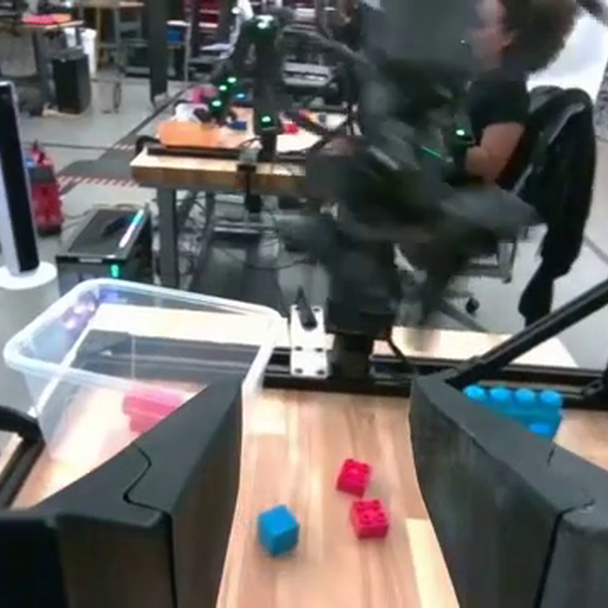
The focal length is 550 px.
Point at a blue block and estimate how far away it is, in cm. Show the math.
Location: (276, 522)
Edge pixels: (278, 505), (278, 554)
Size in the image = 554 − 505 = 49 px
Real size ≈ 4.5 cm
Distance = focal length × real size ÷ size in the image = 550 × 4.5 ÷ 49 = 50.5 cm
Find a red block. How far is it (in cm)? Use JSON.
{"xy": [355, 472], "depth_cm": 60.4}
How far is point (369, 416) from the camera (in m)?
0.72
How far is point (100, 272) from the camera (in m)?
1.89
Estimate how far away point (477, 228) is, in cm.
33.2
